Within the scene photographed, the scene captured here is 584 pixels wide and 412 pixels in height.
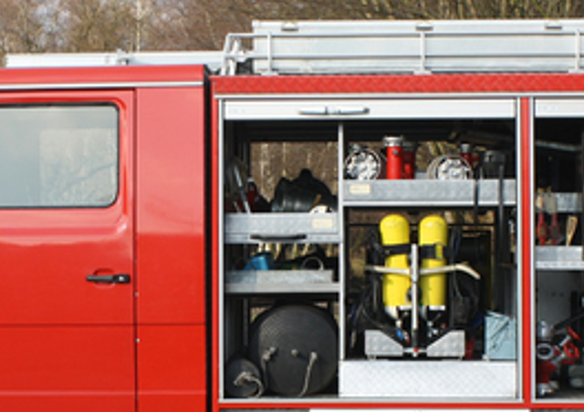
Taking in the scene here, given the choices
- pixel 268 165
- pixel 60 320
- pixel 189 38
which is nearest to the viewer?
pixel 60 320

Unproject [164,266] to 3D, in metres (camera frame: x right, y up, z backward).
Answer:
(-0.71, -0.34, -7.27)

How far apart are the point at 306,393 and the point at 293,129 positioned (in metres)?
1.69

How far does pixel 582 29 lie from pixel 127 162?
8.79ft

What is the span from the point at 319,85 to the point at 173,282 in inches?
53.8

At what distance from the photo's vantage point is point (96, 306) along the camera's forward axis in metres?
7.24

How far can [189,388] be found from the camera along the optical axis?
7.27 metres

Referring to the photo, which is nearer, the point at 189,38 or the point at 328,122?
the point at 328,122

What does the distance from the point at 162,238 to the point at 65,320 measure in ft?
2.33

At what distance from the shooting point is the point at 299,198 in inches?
306

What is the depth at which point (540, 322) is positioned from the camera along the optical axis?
305 inches

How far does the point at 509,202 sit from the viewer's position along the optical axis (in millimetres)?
7488

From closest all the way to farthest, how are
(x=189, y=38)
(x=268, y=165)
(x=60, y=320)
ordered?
(x=60, y=320) → (x=268, y=165) → (x=189, y=38)

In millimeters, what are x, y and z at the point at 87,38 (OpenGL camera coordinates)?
(-5891, 4793, -37935)

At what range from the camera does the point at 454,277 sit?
300 inches

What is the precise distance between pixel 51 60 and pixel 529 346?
3.22m

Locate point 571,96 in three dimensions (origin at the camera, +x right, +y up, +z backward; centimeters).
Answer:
(154, 60, -746)

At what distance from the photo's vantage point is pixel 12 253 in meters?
7.27

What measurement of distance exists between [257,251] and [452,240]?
1139mm

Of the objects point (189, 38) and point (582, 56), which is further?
point (189, 38)

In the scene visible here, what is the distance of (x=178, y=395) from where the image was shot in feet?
23.8

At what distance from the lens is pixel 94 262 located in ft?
23.8

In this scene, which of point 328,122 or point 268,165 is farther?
point 268,165
